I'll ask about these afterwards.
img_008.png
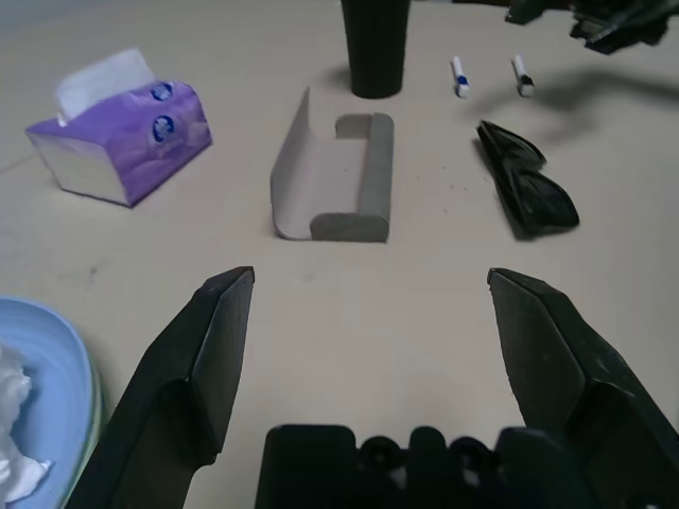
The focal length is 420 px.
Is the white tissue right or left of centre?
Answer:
left
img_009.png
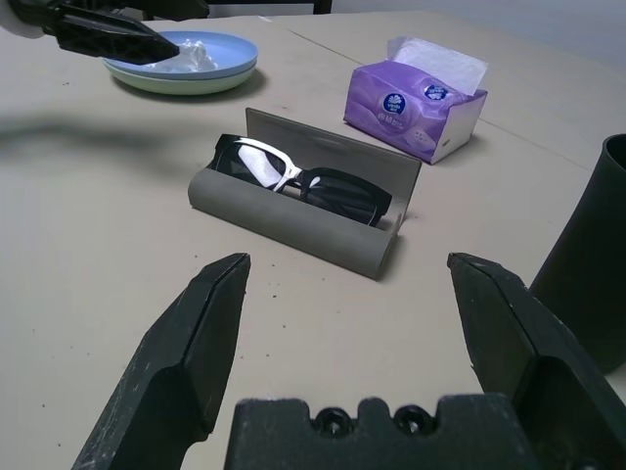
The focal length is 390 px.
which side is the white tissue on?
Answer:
right
